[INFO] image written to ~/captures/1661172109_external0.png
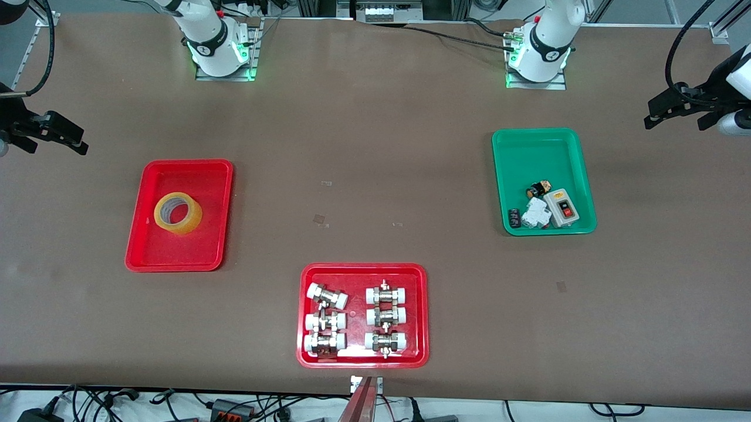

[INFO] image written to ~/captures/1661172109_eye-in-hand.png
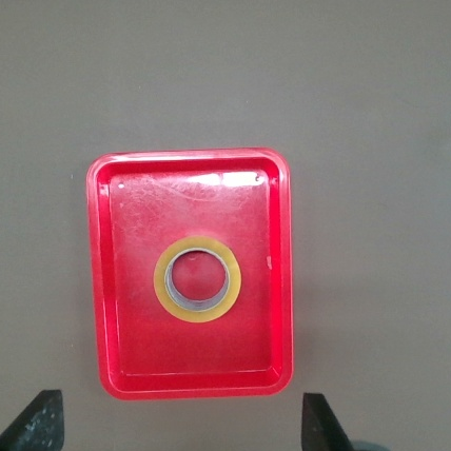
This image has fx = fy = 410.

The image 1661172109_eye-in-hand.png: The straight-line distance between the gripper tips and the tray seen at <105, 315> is 42 cm.
